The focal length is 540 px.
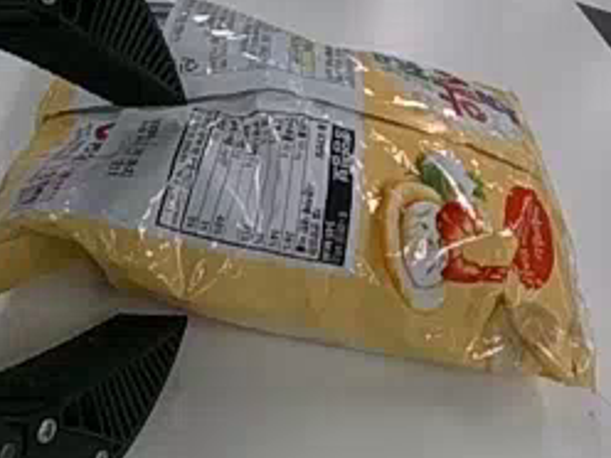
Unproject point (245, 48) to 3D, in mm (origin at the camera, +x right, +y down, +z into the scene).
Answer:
(-24, -74, 220)

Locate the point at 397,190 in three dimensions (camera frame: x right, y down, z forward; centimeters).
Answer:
(3.4, -1.4, 19.3)

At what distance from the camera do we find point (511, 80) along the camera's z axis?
0.409 metres

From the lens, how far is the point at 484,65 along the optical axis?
1.354 feet

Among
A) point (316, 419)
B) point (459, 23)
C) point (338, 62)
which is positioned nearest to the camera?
point (316, 419)

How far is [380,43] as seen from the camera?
1.282 feet

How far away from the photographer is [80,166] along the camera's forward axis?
185mm

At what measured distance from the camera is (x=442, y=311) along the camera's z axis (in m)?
0.192

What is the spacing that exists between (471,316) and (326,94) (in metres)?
0.103

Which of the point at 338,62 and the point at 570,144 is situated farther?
the point at 570,144

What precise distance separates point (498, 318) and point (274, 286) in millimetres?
91

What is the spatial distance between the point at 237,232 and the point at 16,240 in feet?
0.232

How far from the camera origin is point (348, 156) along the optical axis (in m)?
0.195

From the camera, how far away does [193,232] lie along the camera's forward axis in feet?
0.564

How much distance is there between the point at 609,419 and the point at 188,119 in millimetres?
221

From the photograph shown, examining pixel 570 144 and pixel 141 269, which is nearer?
pixel 141 269

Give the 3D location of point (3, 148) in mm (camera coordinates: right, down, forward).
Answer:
(-125, -34, 236)

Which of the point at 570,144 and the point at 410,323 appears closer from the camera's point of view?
the point at 410,323

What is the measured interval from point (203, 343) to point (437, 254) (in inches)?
3.68

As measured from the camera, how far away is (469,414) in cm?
21.5

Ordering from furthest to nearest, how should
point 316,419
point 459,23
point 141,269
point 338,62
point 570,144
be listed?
point 459,23, point 570,144, point 338,62, point 316,419, point 141,269

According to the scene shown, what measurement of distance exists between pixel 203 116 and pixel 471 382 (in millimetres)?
154

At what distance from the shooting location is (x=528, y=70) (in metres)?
0.430
